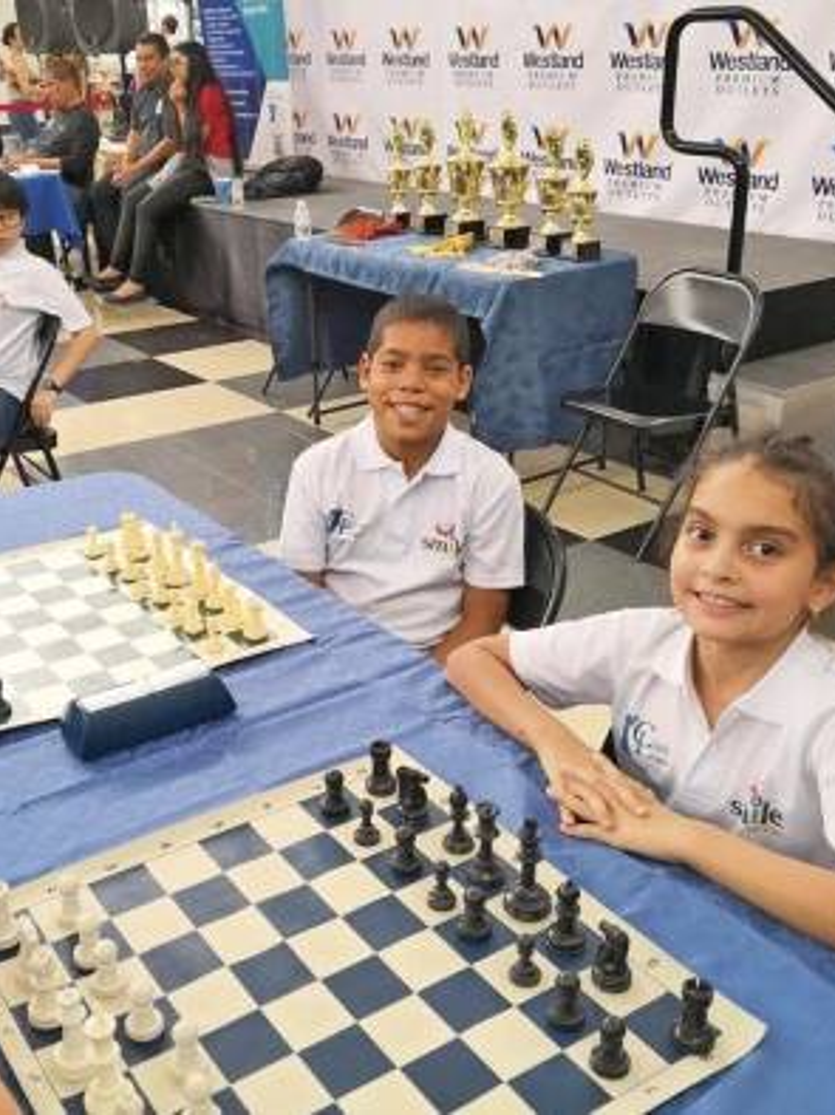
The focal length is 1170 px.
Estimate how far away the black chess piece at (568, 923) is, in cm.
113.9
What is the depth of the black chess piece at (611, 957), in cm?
108.2
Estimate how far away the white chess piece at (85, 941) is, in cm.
113.2
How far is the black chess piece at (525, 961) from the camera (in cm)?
109.0
